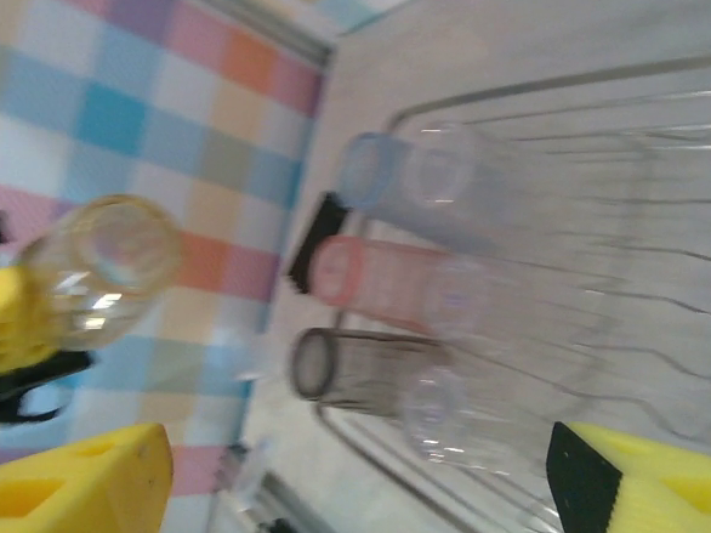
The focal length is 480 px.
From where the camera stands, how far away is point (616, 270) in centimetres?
37.5

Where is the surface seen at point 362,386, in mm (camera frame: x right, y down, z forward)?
(5, 96, 383)

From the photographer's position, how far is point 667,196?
35.7cm

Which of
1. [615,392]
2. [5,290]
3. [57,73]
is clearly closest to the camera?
[5,290]

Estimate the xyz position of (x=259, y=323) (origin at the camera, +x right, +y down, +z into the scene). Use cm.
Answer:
(-17.3, 10.2, 85.2)

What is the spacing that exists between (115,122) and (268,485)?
1.895 feet

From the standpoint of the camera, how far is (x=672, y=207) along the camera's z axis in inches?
13.92

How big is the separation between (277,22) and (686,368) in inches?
30.13

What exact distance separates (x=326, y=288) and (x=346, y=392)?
0.086 metres

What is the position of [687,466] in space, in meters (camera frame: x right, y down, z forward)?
(0.050, 0.030, 0.071)

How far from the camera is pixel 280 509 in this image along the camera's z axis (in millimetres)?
660

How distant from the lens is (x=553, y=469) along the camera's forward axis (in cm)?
9.1

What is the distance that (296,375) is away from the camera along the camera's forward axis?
40.0 centimetres

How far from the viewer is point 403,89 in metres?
0.642

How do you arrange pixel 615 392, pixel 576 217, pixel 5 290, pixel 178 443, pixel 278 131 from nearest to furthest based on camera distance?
pixel 5 290 < pixel 615 392 < pixel 576 217 < pixel 178 443 < pixel 278 131

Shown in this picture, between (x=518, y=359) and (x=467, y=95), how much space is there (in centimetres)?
30.4

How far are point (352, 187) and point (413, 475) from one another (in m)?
0.303

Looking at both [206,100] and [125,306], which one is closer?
[125,306]

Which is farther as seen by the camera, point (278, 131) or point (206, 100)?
point (278, 131)

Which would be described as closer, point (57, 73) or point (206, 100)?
point (57, 73)

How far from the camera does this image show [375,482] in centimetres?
53.1

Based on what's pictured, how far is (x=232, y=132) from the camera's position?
79.5cm

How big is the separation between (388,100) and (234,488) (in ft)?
2.084
